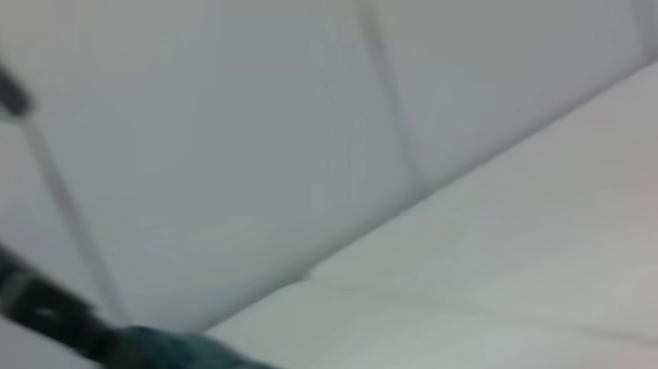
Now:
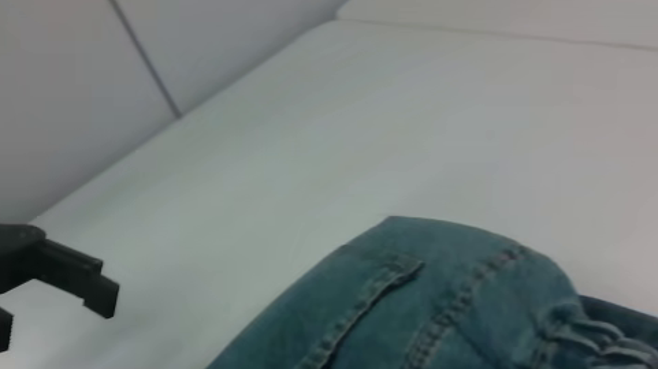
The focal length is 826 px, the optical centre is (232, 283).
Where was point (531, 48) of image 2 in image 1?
[537, 317]
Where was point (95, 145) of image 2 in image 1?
out of view
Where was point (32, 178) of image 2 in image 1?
out of view
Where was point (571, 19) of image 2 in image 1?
[577, 292]
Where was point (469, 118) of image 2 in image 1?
out of view
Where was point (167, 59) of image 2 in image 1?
[161, 295]
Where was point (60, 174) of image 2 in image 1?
out of view
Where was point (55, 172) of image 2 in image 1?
out of view
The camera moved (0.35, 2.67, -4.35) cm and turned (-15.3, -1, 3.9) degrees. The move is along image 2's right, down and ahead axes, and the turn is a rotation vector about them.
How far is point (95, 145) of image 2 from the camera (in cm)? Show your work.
Match in image 1: out of view, so can't triangulate
Depth ≈ 86.9 cm
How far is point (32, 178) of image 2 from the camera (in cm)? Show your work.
Match in image 1: out of view, so can't triangulate
Depth ≈ 85.8 cm
